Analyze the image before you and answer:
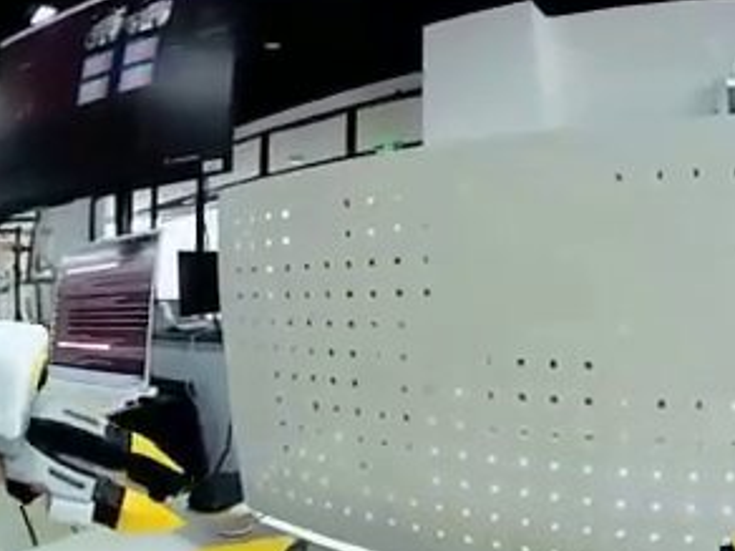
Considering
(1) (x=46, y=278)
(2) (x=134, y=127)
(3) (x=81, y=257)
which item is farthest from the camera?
(1) (x=46, y=278)

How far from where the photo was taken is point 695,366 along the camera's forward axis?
0.29 metres

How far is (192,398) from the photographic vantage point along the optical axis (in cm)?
261.8

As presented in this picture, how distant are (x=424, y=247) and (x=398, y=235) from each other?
1.03 inches

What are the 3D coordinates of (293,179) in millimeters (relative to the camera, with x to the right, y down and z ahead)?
(-73, -90, 501)

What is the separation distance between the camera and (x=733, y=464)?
274 millimetres

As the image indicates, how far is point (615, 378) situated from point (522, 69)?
2.77 m

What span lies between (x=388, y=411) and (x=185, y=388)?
243.7cm

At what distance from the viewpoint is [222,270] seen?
0.57 m

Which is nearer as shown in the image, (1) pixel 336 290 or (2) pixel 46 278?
(1) pixel 336 290

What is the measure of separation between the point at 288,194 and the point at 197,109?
0.993ft

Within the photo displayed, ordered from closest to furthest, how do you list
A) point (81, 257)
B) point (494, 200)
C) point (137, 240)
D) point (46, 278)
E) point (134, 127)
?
point (494, 200) < point (134, 127) < point (137, 240) < point (81, 257) < point (46, 278)

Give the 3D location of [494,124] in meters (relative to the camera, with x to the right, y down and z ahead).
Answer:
(0.676, -0.843, 2.812)

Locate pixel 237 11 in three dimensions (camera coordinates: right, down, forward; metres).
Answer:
(-0.209, -0.380, 0.702)

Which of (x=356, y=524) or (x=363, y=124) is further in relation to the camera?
(x=363, y=124)

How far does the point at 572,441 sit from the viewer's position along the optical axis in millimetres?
345

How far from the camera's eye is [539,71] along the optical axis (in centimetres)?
266.4

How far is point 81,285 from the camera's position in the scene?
34.89 inches

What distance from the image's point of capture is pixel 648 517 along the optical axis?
1.018 feet

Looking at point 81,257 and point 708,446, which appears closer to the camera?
point 708,446

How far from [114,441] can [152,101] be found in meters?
0.54

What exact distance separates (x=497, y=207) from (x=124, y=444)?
325 mm

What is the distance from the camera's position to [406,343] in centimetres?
42.7
